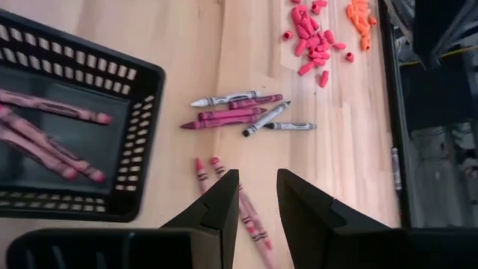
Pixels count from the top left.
Does sliding the black basket @ (57, 67) across to the silvery-grey crayon @ (279, 108) bring it closer to the camera or take it farther from the camera? Answer: Farther
Would you say the pinkish crayon @ (22, 100) is closer to the viewer than the pinkish-red crayon @ (219, 114), or farther from the viewer? Answer: Closer
right or left: where does the black basket @ (57, 67) have to go to get to the silvery-grey crayon @ (279, 108)? Answer: Right
From the pinkish-red crayon @ (219, 114), is the gripper toward the left or right edge of the image? Answer: Right
So in this frame, is the gripper off to the right or the left of the pinkish crayon @ (22, 100)? Answer: Right
To place the silvery-grey crayon @ (279, 108) at the black basket @ (57, 67), would a person move it down or up in the picture? Answer: Up
